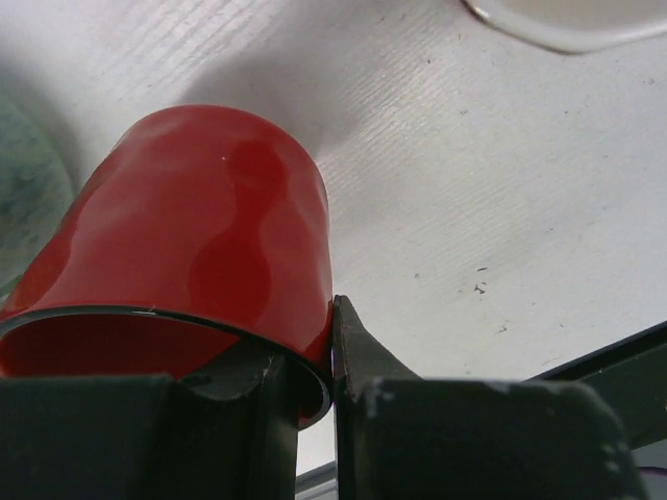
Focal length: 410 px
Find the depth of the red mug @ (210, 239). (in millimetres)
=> around 99 millimetres
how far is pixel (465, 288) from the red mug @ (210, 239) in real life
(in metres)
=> around 0.190 metres
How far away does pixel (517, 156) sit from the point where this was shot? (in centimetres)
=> around 20.1 centimetres
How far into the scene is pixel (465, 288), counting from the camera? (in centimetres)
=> around 25.2 centimetres
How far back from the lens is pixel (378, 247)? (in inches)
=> around 9.1 inches
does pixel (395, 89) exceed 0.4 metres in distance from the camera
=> no
